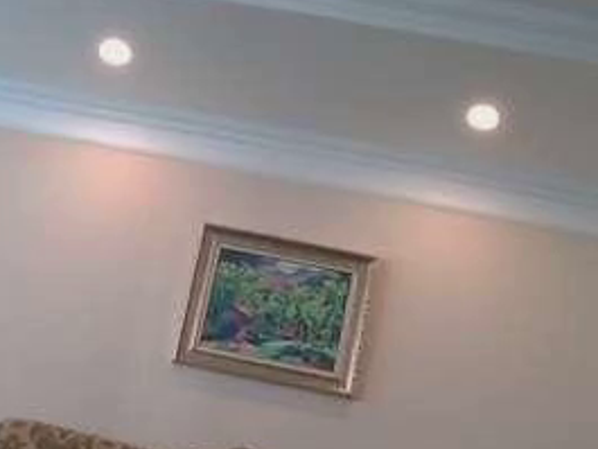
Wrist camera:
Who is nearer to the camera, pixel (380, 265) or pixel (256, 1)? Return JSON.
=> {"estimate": "pixel (256, 1)"}
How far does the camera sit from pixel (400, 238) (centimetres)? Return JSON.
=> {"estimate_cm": 396}
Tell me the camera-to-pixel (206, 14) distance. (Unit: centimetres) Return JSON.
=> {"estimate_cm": 326}
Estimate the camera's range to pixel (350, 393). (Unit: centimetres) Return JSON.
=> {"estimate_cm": 367}
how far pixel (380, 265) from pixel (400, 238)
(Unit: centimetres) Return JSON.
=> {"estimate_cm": 16}
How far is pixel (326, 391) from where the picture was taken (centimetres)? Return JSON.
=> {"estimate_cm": 367}
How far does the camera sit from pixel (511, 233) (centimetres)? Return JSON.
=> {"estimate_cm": 400}
